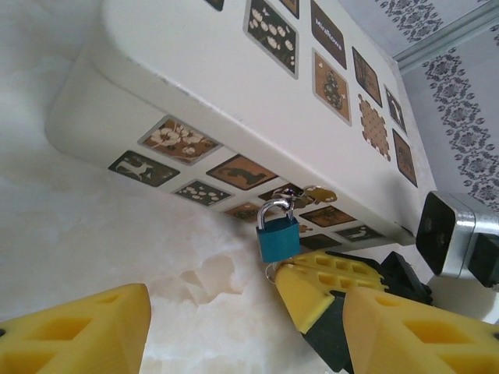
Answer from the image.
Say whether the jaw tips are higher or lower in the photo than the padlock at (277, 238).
lower

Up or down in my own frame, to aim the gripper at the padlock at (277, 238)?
down

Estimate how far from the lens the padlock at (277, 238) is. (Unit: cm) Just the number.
17.7

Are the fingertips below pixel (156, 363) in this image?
no

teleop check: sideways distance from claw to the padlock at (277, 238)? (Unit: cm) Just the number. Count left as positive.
-1.8

